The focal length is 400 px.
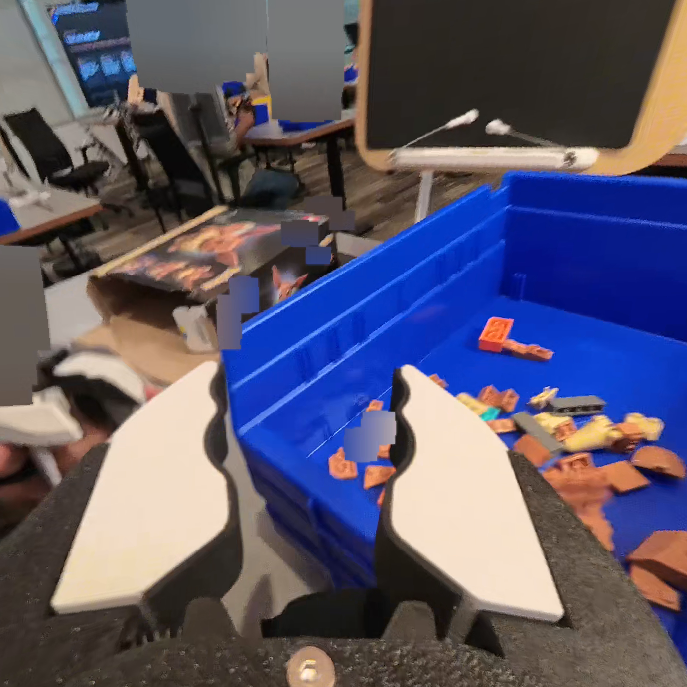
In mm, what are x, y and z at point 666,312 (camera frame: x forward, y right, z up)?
(307, 225, 18)

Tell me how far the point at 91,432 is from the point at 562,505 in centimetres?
28.8

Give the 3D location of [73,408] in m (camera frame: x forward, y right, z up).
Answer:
(0.258, -0.187, -0.045)

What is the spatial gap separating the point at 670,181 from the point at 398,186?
3.742 meters

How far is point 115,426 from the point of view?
26.5cm

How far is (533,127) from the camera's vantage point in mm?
433

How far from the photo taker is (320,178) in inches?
163.25

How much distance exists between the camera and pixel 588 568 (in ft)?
0.219

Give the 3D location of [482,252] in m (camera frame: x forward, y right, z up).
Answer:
(0.346, 0.110, 0.070)

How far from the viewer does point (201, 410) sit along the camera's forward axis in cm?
9.8

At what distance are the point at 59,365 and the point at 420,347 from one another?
0.257 meters

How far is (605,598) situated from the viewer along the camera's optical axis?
0.204ft

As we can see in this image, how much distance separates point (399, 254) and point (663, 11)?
0.299 meters

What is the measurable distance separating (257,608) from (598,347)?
12.01 inches

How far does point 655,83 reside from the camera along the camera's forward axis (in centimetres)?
37.6

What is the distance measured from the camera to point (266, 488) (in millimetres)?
216

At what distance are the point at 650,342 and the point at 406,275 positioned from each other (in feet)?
0.617

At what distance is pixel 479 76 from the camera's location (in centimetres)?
45.4
